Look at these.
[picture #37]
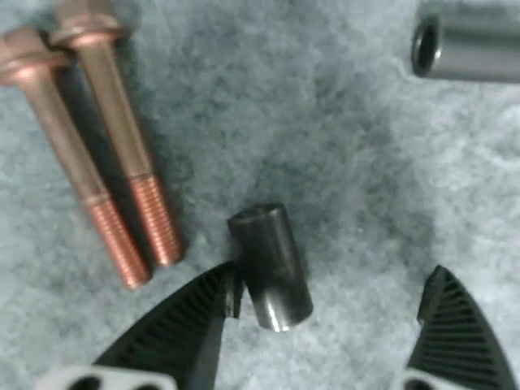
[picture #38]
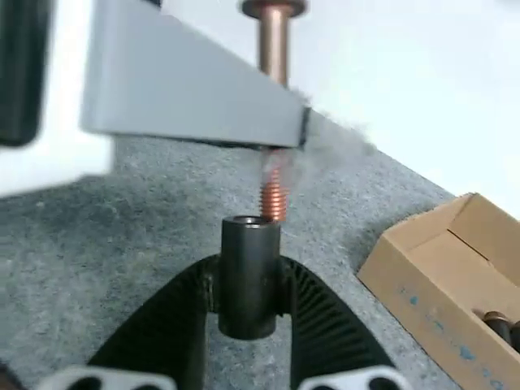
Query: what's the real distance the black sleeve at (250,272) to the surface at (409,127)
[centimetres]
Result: 40.4 cm
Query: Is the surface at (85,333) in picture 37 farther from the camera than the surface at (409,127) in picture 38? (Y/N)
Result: N
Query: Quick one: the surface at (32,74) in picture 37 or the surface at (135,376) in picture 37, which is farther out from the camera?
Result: The surface at (32,74) in picture 37
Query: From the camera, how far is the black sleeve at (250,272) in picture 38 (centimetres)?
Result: 10.9 cm
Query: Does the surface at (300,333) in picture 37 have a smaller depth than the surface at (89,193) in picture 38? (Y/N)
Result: Y
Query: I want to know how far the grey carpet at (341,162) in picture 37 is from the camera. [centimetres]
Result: 11.6 cm
